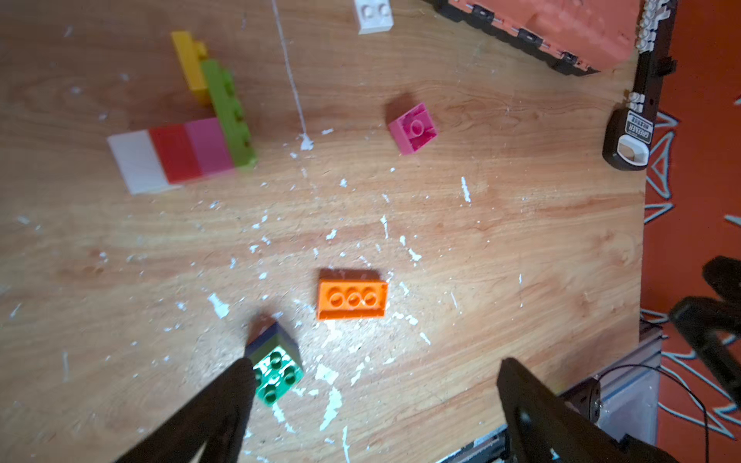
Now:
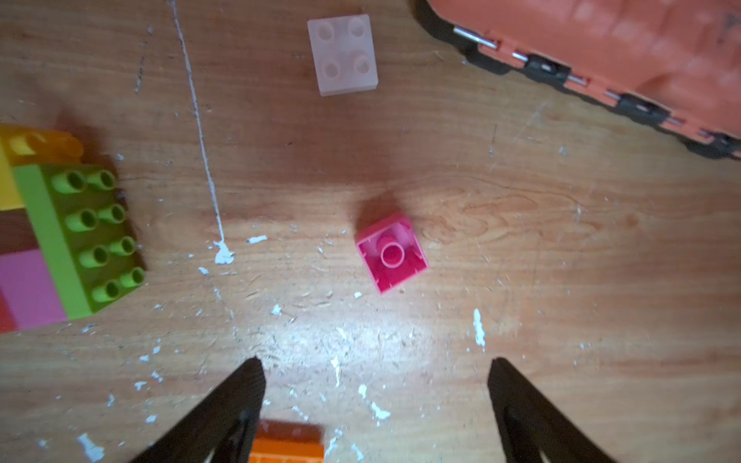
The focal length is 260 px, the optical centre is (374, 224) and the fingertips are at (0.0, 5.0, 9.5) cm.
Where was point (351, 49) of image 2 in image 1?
[377, 2]
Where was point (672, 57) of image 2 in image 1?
[537, 2]
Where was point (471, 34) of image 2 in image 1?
out of view
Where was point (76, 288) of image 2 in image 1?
[241, 142]
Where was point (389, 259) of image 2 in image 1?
[415, 130]
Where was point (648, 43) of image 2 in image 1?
out of view
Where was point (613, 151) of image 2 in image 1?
[519, 72]
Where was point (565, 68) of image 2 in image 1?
[491, 13]
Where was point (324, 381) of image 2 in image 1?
[378, 235]
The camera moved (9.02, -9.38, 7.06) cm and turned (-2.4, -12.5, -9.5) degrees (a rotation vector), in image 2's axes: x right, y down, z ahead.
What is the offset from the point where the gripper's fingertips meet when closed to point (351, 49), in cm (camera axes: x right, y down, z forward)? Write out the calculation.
In image 1: (377, 2)
Lens distortion: small
Corrected for the turn = (377, 2) rotated by (2.4, 12.5, 9.5) degrees = (477, -19)
Shift in x = 477 - 351 = 126 px
Pixels from centre = 477 - 374 = 103 px
Depth = (focal length * move right - pixels from centre * move ahead) / shift = (260 * 9.02 - 103 * 7.06) / 126 = (2345.2 - 727.18) / 126 = 1618.02 / 126 = 12.8 cm
Right of the camera ~ -1.2 cm
Down from the camera ~ -8.0 cm
Offset = (right, down, depth) - fingertips = (-1.2, -8.0, 12.8) - (0.0, 5.0, 9.5) = (-1.2, -13.0, 3.3) cm
Would the fingertips close on that exact spot? no
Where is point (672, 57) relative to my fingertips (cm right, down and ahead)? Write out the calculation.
In image 1: (537, 2)
Lens distortion: small, but non-square pixels can throw off triangulation
Depth by eye ~ 11.3 cm
Right of the camera ~ 13.0 cm
Down from the camera ~ -6.8 cm
Offset = (right, down, depth) - fingertips = (13.0, -6.8, 11.3) - (0.0, 5.0, 9.5) = (13.0, -11.8, 1.8) cm
Would the fingertips close on that exact spot? no
